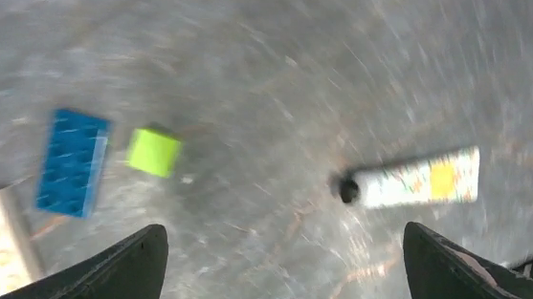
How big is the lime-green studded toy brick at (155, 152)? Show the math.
Real size ~ 2.7 cm
Edges: (130, 144), (174, 159)
Size in the image = sqrt((174 - 130)**2 + (159 - 144)**2) = 46 px
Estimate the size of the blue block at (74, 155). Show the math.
Real size ~ 6.2 cm
Edges: (61, 213), (83, 115)
Size in the image = sqrt((83 - 61)**2 + (213 - 115)**2) = 100 px
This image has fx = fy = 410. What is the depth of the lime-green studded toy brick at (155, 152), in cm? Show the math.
Distance from the camera = focal length * real size / size in the image = 410 * 2.7 / 46 = 24.1 cm
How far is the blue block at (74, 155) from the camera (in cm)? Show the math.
Distance from the camera = focal length * real size / size in the image = 410 * 6.2 / 100 = 25.4 cm
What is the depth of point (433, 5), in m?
0.293
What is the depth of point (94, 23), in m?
0.251
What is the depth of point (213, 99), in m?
0.273
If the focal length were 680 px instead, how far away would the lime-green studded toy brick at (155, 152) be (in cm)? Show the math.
Distance from the camera = focal length * real size / size in the image = 680 * 2.7 / 46 = 39.9 cm
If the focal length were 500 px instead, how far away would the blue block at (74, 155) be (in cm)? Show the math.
Distance from the camera = focal length * real size / size in the image = 500 * 6.2 / 100 = 31.0 cm
